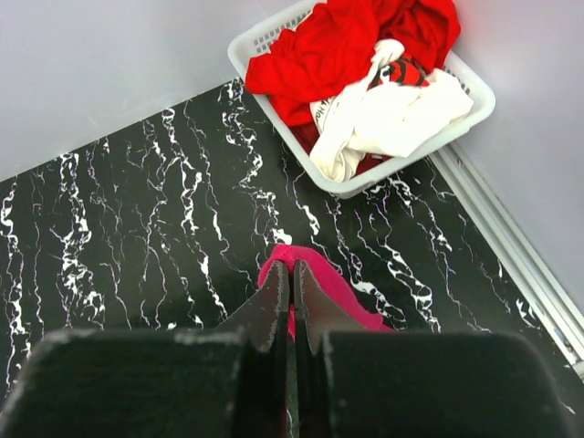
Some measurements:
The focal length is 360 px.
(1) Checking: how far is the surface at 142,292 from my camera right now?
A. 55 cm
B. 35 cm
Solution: A
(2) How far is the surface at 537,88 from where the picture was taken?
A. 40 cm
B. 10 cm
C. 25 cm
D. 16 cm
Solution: A
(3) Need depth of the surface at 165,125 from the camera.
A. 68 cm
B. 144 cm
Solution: A
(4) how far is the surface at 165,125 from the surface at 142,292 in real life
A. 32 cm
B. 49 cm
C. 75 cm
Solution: A
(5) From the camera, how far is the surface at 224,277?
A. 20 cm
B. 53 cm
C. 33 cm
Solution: B
